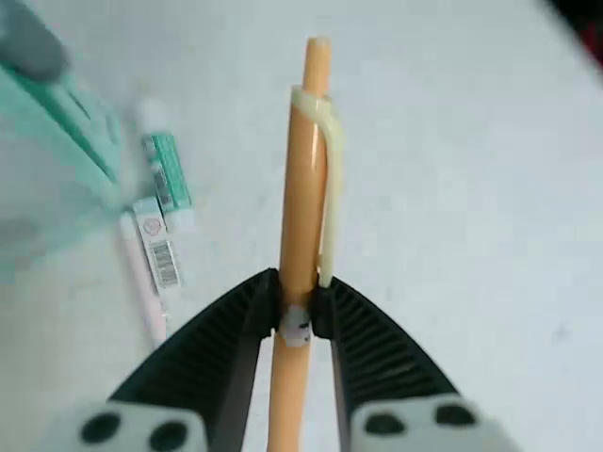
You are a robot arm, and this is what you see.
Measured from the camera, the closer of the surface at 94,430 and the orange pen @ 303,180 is the surface at 94,430.
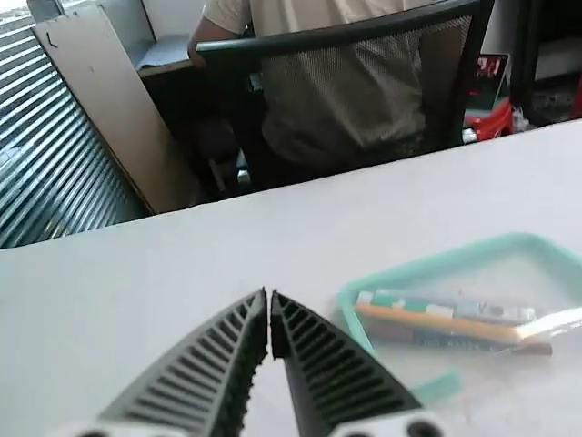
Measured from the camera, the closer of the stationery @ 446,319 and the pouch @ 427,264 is the stationery.
